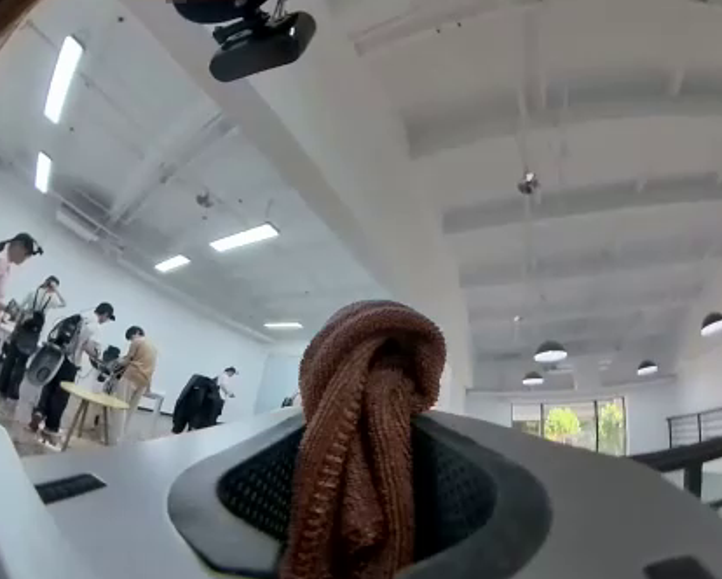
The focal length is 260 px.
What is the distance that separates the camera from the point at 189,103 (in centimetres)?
248.0

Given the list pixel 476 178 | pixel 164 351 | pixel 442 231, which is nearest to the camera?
pixel 476 178

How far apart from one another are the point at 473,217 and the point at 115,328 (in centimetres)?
832.6

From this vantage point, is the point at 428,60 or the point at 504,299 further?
the point at 504,299

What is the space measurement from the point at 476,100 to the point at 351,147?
5.359ft

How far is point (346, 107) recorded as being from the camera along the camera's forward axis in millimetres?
1622

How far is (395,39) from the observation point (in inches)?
66.02

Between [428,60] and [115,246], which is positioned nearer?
[428,60]

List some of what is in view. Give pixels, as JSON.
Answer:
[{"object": "knitted cloth", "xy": [354, 473]}]

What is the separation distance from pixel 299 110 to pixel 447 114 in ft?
6.443

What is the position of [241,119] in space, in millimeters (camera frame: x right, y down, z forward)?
(-571, -808, 1062)

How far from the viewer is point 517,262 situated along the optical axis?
440.9cm

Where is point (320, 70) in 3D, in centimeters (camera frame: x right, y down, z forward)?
(-25.9, -138.1, 136.5)

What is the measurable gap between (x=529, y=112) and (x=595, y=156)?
112.7cm

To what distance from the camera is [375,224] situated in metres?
1.924

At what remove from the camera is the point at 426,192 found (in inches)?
137.17

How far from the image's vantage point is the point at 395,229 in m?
2.306

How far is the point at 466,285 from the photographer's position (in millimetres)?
5117
